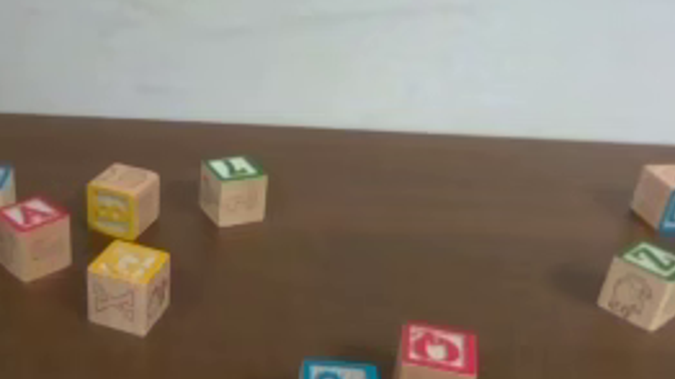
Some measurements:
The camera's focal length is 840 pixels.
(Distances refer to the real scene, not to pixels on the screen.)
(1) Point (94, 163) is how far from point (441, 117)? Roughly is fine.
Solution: 26 centimeters
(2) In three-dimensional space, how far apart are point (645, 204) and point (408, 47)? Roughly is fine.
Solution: The distance is about 19 centimeters.
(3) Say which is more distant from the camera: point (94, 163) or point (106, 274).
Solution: Point (94, 163) is the farther one.
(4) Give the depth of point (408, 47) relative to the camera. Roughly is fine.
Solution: I'd say 61 centimeters.
